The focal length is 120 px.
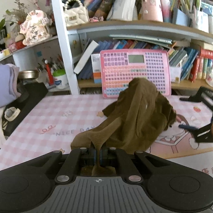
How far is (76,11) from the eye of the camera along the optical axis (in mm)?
392

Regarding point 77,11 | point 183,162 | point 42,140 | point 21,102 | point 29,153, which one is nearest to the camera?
point 183,162

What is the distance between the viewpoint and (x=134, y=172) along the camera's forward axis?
0.064 m

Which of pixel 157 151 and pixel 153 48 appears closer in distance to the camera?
pixel 157 151

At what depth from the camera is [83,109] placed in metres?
0.480

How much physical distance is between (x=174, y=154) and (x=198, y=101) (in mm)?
150

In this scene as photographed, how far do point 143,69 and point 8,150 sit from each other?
2.062 ft

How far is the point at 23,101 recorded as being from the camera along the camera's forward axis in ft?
1.633

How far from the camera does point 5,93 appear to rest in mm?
412

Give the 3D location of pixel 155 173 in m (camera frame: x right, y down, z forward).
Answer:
(0.030, 0.039, 0.061)

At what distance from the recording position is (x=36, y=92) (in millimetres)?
569

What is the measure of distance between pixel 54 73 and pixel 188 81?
74.4 cm

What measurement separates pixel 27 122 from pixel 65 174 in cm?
49.1

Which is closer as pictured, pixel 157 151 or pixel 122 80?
pixel 157 151

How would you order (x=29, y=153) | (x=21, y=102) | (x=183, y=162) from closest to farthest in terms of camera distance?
(x=183, y=162) → (x=29, y=153) → (x=21, y=102)

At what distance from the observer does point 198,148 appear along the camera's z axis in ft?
0.881

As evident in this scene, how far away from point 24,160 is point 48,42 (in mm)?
799

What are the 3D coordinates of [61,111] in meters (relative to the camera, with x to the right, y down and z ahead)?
(-0.188, 0.018, 0.486)

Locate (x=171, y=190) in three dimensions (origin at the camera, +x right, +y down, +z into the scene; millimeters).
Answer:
(33, 41, 44)

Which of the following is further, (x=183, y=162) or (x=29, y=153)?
(x=29, y=153)

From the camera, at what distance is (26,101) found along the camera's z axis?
50.0cm

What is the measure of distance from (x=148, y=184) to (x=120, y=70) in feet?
1.636

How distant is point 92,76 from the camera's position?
622mm
